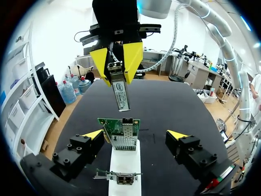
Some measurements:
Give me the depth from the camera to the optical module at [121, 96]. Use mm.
119 mm
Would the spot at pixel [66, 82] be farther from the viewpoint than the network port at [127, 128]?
yes
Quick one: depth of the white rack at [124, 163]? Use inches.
7.0 in
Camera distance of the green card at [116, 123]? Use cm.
12.9 cm
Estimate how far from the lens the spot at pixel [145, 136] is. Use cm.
25.5 cm
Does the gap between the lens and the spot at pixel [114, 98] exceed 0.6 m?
no
